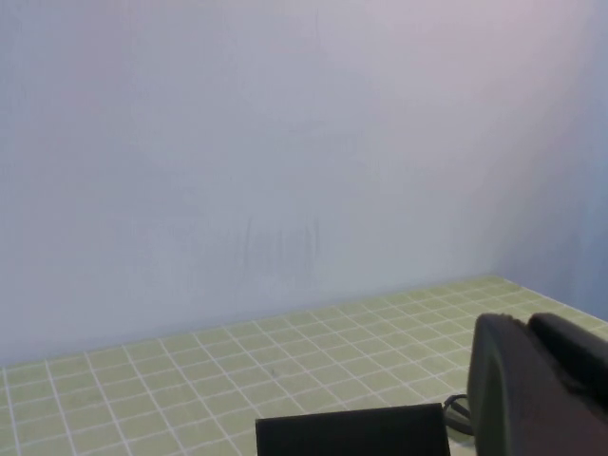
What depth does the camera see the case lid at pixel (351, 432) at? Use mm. 483 mm.
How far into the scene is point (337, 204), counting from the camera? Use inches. 35.1 in.
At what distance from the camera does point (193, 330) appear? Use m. 0.825 m.
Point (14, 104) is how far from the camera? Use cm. 64.9 cm.
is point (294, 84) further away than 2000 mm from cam No.
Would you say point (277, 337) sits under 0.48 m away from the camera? No.
